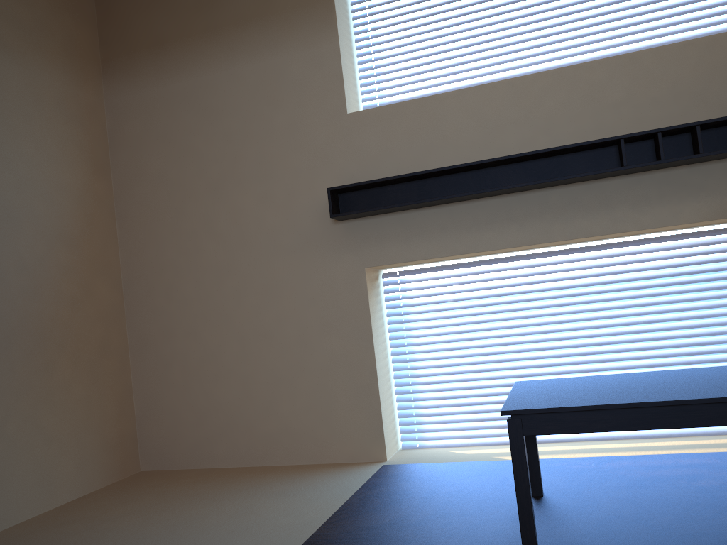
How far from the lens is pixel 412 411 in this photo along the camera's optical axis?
15.8 ft

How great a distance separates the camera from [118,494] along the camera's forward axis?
14.5ft

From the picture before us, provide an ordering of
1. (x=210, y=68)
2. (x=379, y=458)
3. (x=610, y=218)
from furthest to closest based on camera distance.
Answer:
(x=210, y=68), (x=379, y=458), (x=610, y=218)

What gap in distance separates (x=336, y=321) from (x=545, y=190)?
67.9 inches

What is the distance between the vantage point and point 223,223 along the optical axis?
4.91m

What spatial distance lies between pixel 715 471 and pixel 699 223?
1530mm

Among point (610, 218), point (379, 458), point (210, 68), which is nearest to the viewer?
point (610, 218)

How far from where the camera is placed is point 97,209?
501 cm

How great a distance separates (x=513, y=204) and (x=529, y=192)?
13cm

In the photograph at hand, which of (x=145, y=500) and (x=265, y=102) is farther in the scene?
(x=265, y=102)

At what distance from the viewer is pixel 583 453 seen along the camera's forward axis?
411cm

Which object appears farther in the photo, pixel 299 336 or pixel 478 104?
pixel 299 336

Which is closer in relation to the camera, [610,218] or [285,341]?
[610,218]

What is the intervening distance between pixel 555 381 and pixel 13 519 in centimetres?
340

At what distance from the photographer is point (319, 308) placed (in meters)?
4.67

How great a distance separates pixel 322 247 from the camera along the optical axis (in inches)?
183

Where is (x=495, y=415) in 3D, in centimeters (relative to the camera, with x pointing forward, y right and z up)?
(463, 97, -93)

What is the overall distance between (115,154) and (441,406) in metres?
3.35

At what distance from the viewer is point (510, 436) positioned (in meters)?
2.63

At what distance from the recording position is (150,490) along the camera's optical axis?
443 cm

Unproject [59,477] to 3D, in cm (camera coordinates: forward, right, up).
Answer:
(432, -209, -129)

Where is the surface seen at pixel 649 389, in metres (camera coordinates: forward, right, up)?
(2.71, 1.23, -0.43)

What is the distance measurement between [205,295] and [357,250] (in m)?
1.30
